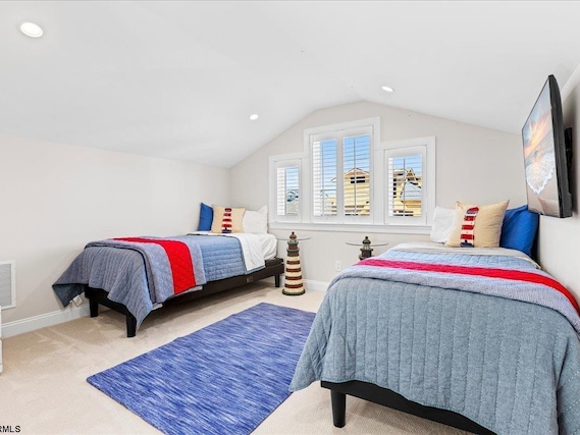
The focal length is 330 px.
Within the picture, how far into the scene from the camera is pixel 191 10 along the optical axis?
2.19 meters

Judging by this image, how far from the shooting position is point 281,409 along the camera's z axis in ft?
5.78

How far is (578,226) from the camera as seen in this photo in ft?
4.81

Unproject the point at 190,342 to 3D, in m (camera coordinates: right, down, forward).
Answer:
(-0.80, 1.00, 2.64)

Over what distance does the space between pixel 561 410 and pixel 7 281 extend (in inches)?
149

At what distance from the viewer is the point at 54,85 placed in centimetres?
252

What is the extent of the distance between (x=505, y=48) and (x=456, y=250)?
1.52 metres

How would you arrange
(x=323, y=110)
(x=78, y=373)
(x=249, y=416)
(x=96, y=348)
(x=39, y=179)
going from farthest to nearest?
(x=323, y=110) > (x=39, y=179) > (x=96, y=348) > (x=78, y=373) > (x=249, y=416)

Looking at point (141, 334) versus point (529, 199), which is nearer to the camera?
point (529, 199)

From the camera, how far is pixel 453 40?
1.70 m

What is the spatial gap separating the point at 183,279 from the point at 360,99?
2866mm

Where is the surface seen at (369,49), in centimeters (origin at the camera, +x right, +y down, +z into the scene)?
(54, -113, 217)

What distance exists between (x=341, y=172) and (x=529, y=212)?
206 cm

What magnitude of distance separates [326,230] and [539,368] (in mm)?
3132

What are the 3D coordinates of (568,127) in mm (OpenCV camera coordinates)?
(1406, -453, 1602)

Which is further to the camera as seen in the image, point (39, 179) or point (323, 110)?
point (323, 110)

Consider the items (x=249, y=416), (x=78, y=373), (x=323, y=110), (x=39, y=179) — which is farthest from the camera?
(x=323, y=110)

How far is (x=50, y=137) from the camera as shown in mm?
3068

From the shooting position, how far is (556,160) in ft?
4.44

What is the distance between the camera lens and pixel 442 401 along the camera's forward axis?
131 centimetres

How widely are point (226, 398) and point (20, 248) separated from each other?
2402mm

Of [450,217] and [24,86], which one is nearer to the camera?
[24,86]

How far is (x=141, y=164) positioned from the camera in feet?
12.9
